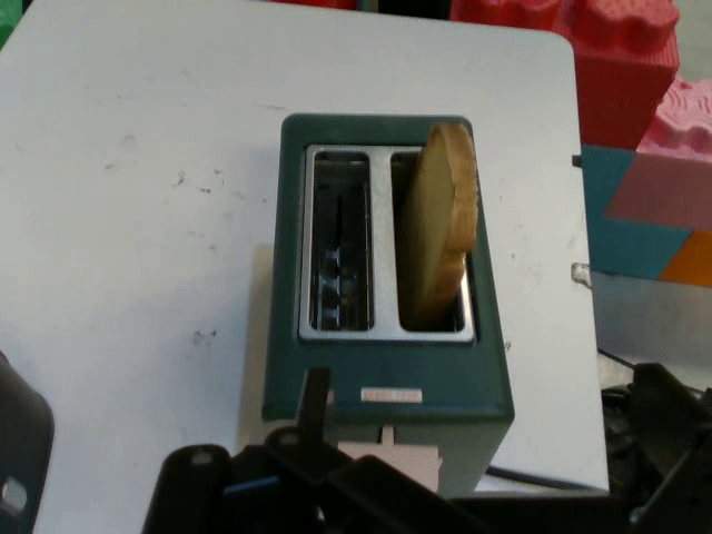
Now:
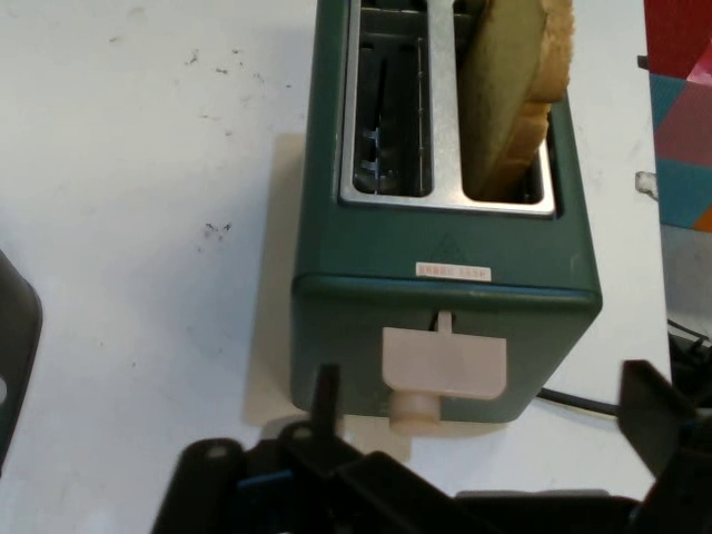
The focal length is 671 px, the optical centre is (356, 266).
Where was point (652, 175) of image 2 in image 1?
[586, 265]
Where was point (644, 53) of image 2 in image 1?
[578, 153]
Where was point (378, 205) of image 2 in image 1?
[330, 340]
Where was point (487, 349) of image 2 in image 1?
[423, 455]
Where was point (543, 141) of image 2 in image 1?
[463, 278]
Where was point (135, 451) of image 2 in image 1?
out of view
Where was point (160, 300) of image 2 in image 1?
[157, 405]
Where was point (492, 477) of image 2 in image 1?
out of view
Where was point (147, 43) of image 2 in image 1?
[139, 168]
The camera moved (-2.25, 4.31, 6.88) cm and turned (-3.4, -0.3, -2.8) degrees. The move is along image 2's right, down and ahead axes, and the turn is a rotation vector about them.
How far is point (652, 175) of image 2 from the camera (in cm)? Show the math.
In image 1: (586, 265)
Lens distortion: small
With the camera's turn undone = (586, 265) rotated by (3.4, 0.3, 2.8) degrees = (591, 236)
Parallax in x = 591 - 652 = -61 px
Pixels from centre = 591 - 356 = 235 px
Depth = (focal length × move right - pixels from centre × move ahead) / parallax = (671 × (-2.25) - 235 × 6.88) / (-61) = (-1509.75 - 1616.8) / (-61) = -3126.55 / (-61) = 51.3 cm
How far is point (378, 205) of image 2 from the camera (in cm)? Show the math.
In image 1: (330, 340)
Lens distortion: small
With the camera's turn undone = (330, 340) rotated by (3.4, 0.3, 2.8) degrees = (331, 299)
Parallax in y = 299 - 205 = 94 px
Pixels from centre = 299 - 266 = 33 px
Depth = (focal length × move down - pixels from centre × move ahead) / parallax = (671 × 4.31 - 33 × 6.88) / 94 = (2892.01 - 227.04) / 94 = 2664.97 / 94 = 28.4 cm
